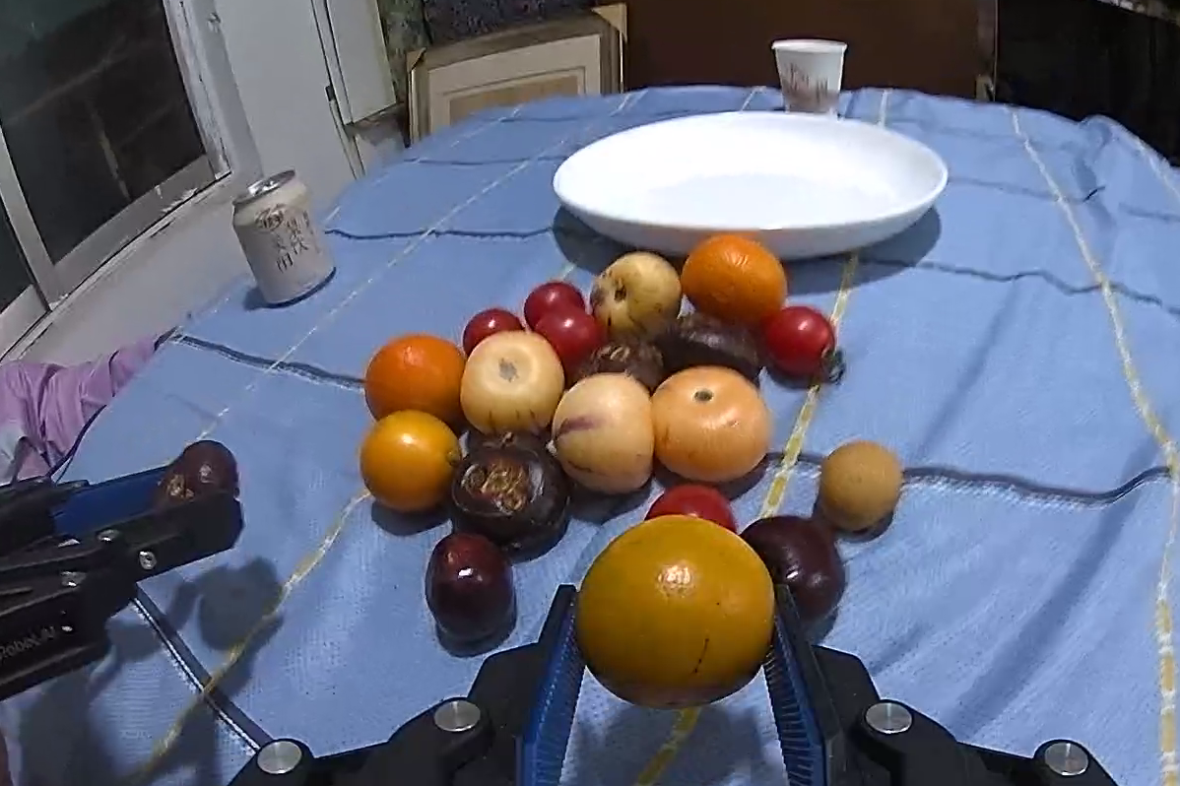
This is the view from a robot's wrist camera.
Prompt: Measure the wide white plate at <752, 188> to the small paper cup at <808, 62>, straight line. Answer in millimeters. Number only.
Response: 222

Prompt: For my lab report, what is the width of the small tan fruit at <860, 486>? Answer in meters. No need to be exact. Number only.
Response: 0.03

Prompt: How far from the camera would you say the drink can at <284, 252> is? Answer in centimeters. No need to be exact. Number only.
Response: 35

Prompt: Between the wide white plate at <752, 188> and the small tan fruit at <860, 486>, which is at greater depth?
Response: wide white plate

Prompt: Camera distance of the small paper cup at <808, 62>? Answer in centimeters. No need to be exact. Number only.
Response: 48

